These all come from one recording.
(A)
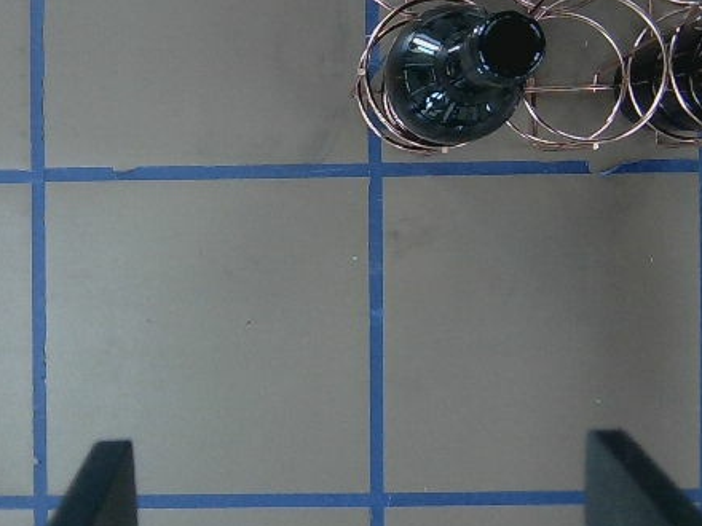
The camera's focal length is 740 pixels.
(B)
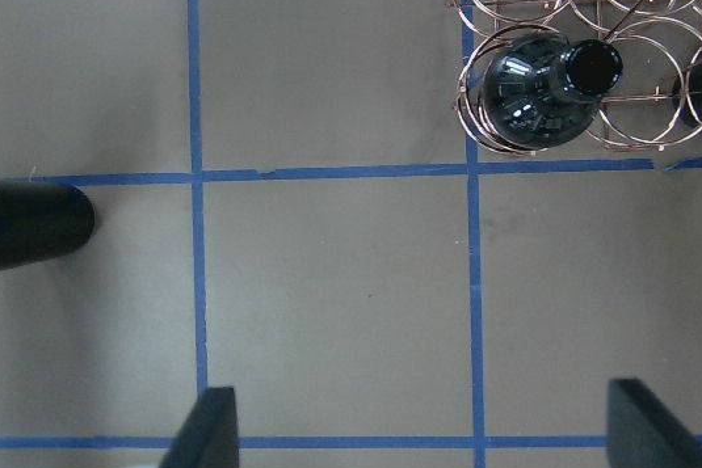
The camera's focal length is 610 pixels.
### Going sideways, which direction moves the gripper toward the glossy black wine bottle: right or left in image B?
left

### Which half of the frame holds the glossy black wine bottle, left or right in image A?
right

